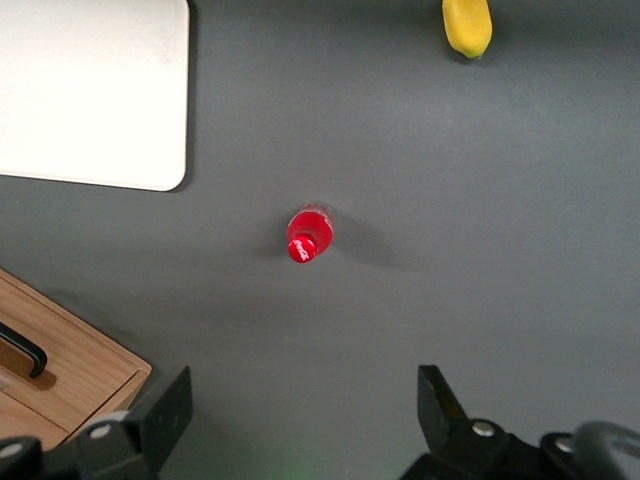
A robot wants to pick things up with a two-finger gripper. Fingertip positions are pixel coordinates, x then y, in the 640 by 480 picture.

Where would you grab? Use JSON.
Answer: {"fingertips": [[284, 227], [334, 249]]}

